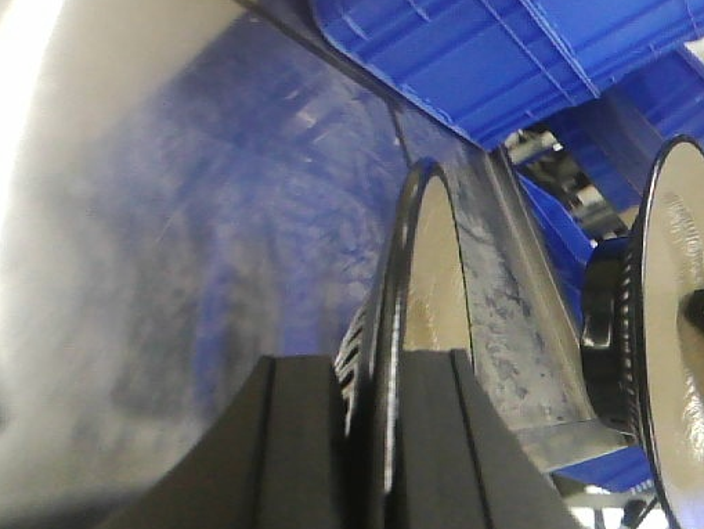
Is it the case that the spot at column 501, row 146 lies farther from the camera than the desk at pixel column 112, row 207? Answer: Yes
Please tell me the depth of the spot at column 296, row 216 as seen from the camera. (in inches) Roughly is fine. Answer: 19 inches
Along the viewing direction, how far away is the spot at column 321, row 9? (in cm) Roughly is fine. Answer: 63 centimetres
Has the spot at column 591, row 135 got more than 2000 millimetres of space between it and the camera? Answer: No
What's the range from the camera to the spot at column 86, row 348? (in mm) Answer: 297 millimetres
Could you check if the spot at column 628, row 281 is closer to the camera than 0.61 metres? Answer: Yes
